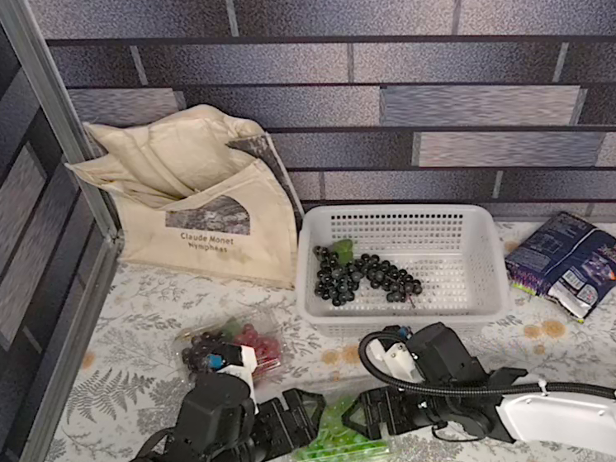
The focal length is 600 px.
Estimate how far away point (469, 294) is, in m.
1.115
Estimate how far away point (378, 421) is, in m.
0.805
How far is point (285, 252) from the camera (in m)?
1.105
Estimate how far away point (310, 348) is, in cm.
104.7
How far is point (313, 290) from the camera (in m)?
1.038
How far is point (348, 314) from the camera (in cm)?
109.5
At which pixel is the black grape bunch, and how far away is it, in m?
(338, 270), 1.047 m
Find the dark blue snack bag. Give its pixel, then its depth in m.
(581, 267), 1.107 m
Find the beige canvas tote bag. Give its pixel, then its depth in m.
(226, 210), 1.083 m
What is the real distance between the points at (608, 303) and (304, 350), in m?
0.566
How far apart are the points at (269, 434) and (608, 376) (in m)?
0.609
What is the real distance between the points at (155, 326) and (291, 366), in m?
0.265
